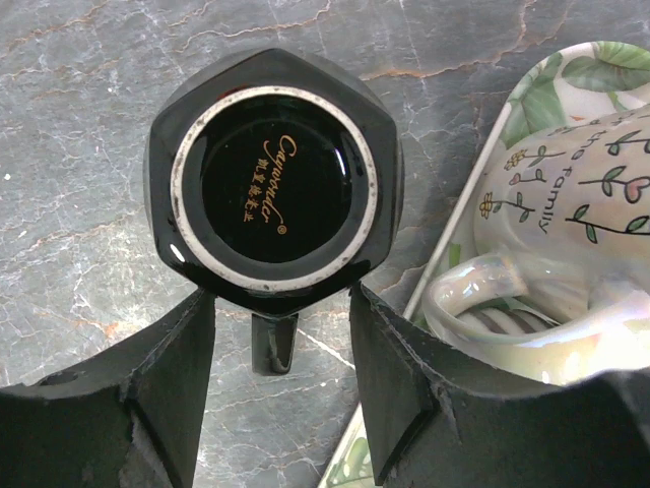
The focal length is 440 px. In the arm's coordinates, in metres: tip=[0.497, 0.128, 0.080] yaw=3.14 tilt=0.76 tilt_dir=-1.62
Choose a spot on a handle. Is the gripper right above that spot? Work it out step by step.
Handle: at (620, 338)
Spot straight below the gripper: (282, 294)
Offset right in the picture ≈ 0.081 m
Offset up in the picture ≈ -0.001 m
Picture right, in the arm's axes = (cos(yaw), sin(yaw)) = (cos(3.14), sin(3.14)) = (-1.000, 0.002)
Picture up, in the arm's axes = (-sin(yaw), cos(yaw)) = (-0.002, -1.000)
Move = offset right · picture right + offset up · picture up = 0.081 · (-1.000, 0.002) + (-0.001) · (-0.002, -1.000) = (-0.081, 0.001) m
Goal = tip + move = (0.497, 0.128) + (-0.081, 0.001) = (0.416, 0.129) m
Length of the move = √((-0.081)² + 0.001²) = 0.081 m
Lined up (within 0.02 m)? 0.081 ≥ 0.02, so no
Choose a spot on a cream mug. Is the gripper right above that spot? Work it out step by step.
Cream mug: at (595, 218)
Spot straight below the gripper: (282, 294)
Offset right in the picture ≈ 0.089 m
Offset up in the picture ≈ 0.027 m
Picture right, in the arm's axes = (cos(yaw), sin(yaw)) = (cos(3.14), sin(3.14)) = (-1.000, 0.002)
Picture up, in the arm's axes = (-sin(yaw), cos(yaw)) = (-0.002, -1.000)
Move = offset right · picture right + offset up · picture up = 0.089 · (-1.000, 0.002) + 0.027 · (-0.002, -1.000) = (-0.089, -0.027) m
Goal = tip + move = (0.497, 0.128) + (-0.089, -0.027) = (0.408, 0.101) m
Length of the move = √((-0.089)² + (-0.027)²) = 0.093 m
Lined up (within 0.02 m)? 0.093 ≥ 0.02, so no
